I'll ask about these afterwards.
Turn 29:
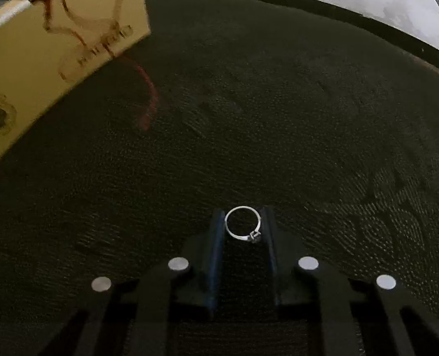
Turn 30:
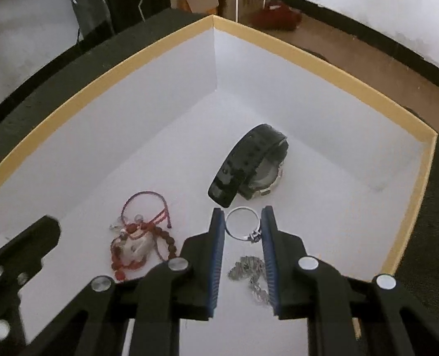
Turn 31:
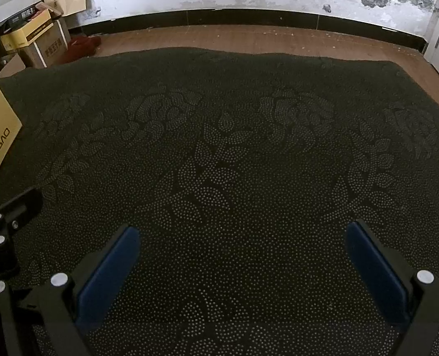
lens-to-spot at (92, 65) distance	14.6 inches
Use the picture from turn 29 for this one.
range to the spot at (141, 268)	5.5 inches
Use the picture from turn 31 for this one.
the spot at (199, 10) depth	49.4 inches
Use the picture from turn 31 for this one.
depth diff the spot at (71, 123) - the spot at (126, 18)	-39.8 inches
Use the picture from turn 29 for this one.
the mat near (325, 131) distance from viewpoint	7.1 inches
